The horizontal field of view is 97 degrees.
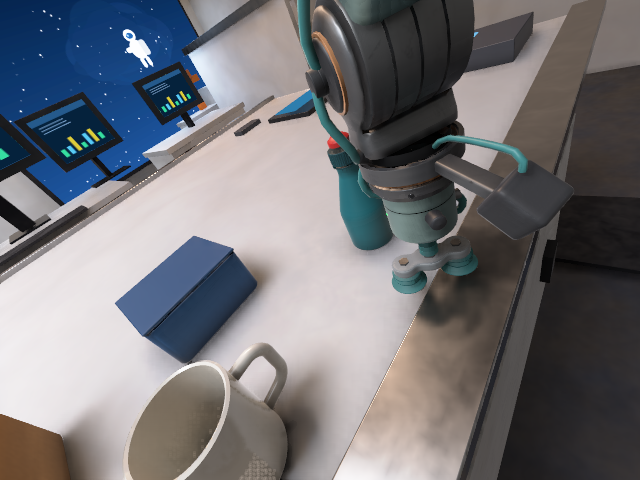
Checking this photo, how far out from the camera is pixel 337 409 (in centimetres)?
24.6

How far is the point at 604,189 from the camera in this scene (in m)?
1.348

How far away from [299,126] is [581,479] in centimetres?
128.4

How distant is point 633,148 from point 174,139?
134.98 inches

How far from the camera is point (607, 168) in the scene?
1434 mm

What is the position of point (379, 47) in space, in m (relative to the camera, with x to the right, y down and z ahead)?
(0.026, -0.086, 0.125)

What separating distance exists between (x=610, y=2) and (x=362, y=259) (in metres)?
2.946

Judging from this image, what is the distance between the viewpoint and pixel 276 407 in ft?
0.881

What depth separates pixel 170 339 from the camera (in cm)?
32.8

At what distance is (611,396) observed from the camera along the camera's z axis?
32.05 inches

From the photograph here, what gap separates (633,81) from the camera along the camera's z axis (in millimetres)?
1897

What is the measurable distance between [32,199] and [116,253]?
11.879 ft

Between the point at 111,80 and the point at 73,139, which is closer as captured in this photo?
the point at 73,139

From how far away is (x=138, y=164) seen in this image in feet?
12.146

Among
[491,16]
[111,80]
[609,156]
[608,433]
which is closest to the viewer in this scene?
[608,433]

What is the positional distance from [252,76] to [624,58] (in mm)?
3083

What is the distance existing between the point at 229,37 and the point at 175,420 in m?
3.414

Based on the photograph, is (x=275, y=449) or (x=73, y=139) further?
(x=73, y=139)

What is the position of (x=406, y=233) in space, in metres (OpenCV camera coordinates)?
(0.066, -0.005, 0.213)

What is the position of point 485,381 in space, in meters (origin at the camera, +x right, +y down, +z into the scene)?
(0.120, 0.102, 0.203)

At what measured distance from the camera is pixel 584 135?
1.684 metres

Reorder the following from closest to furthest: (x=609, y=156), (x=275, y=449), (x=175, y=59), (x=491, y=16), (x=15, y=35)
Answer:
1. (x=275, y=449)
2. (x=609, y=156)
3. (x=491, y=16)
4. (x=15, y=35)
5. (x=175, y=59)
